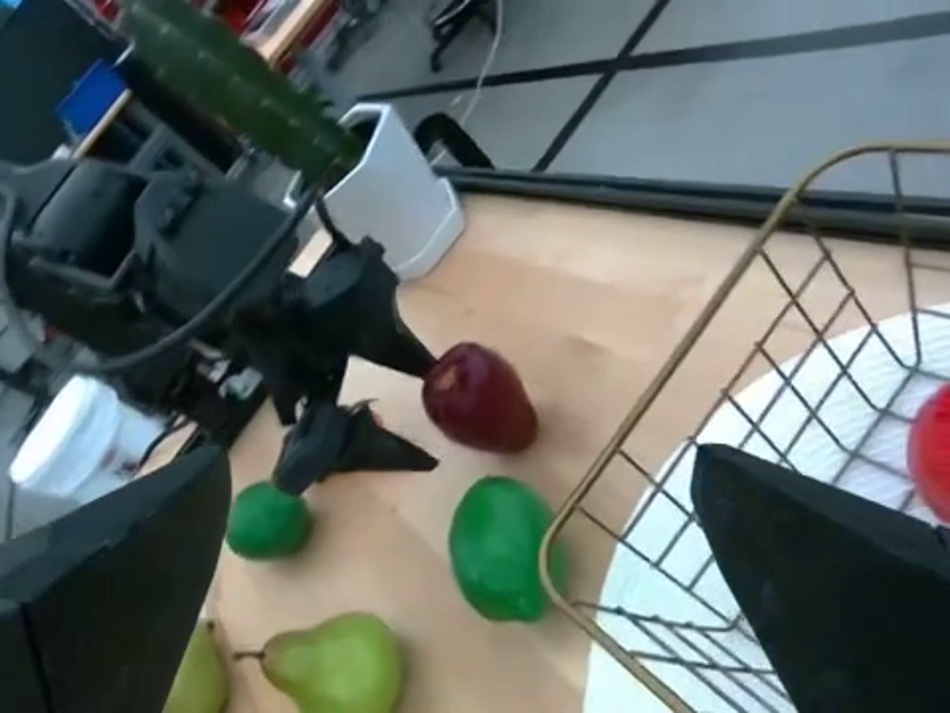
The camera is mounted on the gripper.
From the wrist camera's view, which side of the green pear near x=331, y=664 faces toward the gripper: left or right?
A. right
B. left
A

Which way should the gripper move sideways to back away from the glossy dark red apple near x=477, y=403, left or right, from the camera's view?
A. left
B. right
A

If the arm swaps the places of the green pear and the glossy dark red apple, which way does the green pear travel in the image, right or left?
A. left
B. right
B

